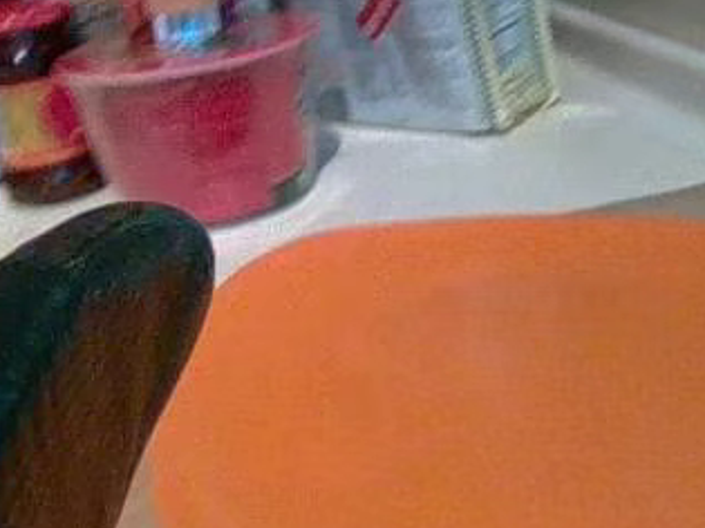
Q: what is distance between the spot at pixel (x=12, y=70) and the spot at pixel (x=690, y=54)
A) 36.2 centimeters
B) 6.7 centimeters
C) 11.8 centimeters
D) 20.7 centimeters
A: A) 36.2 centimeters
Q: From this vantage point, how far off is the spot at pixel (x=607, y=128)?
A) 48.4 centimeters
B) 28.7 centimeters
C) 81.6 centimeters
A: A) 48.4 centimeters
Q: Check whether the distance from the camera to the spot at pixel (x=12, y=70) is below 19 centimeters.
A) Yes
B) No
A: B) No
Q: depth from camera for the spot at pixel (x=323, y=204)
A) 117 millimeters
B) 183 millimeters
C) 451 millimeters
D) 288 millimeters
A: C) 451 millimeters
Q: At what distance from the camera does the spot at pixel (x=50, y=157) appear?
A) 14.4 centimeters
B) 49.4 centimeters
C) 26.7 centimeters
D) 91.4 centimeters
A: B) 49.4 centimeters
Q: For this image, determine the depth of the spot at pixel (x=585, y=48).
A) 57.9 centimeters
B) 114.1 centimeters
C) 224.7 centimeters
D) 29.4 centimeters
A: A) 57.9 centimeters
